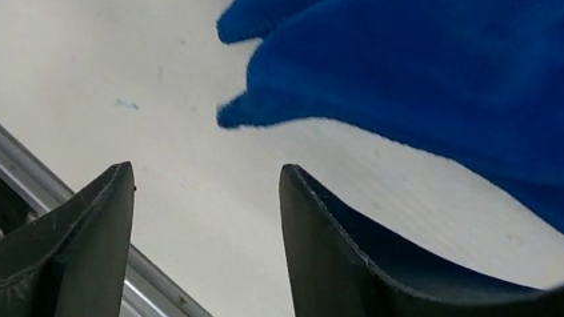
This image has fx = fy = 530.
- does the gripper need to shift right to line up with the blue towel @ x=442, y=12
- Yes
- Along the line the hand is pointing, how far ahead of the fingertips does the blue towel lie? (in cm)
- 4.4 centimetres
